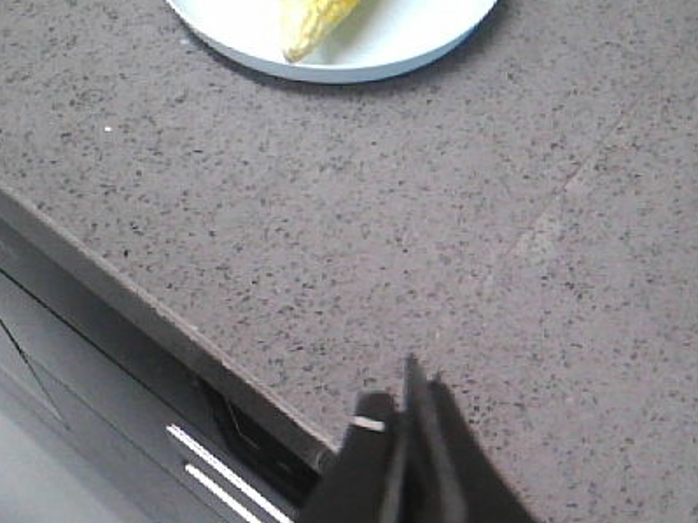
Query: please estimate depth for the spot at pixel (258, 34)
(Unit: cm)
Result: 42.4 cm
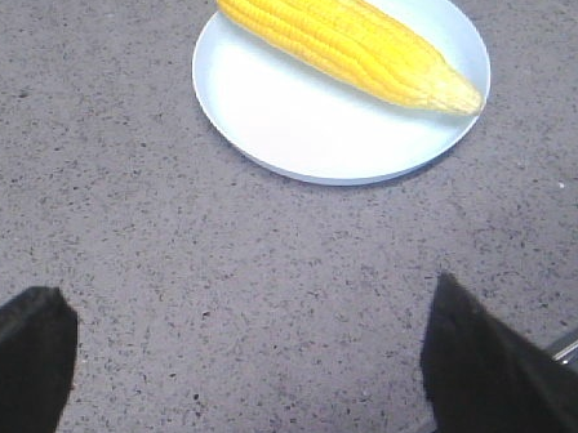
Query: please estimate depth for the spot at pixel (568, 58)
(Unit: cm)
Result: 41.5 cm
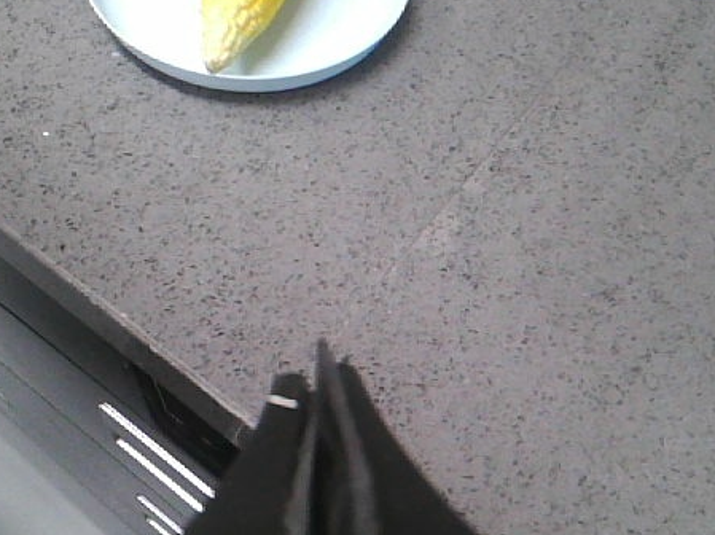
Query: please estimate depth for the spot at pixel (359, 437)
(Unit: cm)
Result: 9.3 cm
